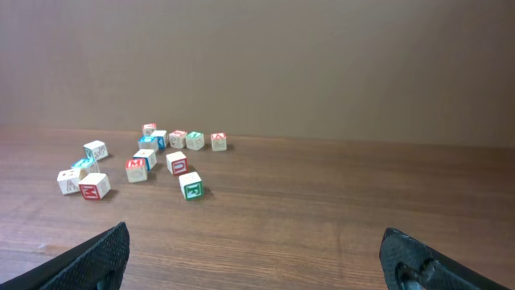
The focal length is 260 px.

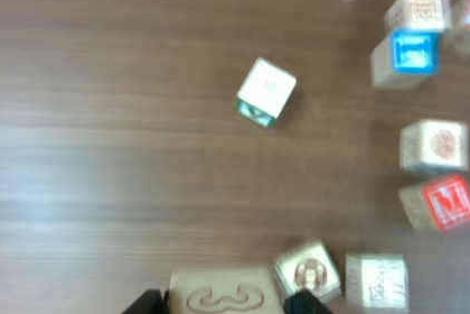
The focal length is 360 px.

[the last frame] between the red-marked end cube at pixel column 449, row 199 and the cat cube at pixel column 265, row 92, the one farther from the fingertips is the red-marked end cube.
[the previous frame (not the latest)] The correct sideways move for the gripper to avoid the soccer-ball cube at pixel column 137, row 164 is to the right.
